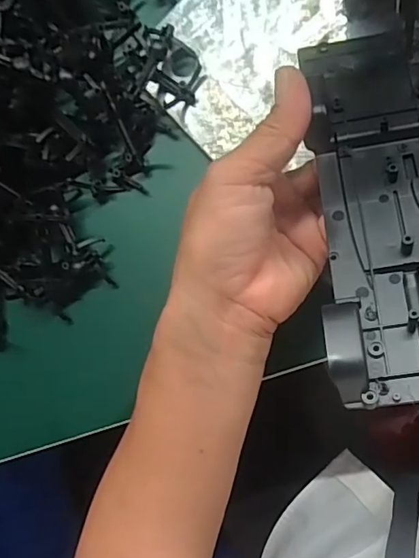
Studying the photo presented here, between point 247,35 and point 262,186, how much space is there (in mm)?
146

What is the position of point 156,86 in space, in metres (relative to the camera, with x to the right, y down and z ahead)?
(-0.029, -0.119, 0.370)

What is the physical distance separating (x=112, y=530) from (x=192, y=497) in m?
0.051

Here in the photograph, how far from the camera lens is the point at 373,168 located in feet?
0.799

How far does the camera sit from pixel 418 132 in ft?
0.801

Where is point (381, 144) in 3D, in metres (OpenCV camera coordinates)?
(0.084, -0.063, 0.249)

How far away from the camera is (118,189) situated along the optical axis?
36.7 cm

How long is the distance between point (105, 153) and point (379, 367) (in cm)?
25.3

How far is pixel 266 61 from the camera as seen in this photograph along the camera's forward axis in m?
0.345

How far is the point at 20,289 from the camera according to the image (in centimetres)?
36.6

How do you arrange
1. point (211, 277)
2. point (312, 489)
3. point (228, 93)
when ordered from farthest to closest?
point (312, 489) > point (228, 93) > point (211, 277)

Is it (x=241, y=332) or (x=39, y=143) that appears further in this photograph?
(x=39, y=143)

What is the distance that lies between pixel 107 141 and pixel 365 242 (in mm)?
215

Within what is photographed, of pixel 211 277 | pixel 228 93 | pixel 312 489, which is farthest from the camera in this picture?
pixel 312 489

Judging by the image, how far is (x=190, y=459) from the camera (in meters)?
0.262

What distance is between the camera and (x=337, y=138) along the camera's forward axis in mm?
254

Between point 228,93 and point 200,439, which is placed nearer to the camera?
point 200,439

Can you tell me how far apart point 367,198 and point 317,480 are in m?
0.319

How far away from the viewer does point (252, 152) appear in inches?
9.71

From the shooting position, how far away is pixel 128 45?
1.193ft

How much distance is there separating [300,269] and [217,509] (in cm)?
15.2

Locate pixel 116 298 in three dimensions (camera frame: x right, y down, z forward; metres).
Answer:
(-0.059, 0.016, 0.362)
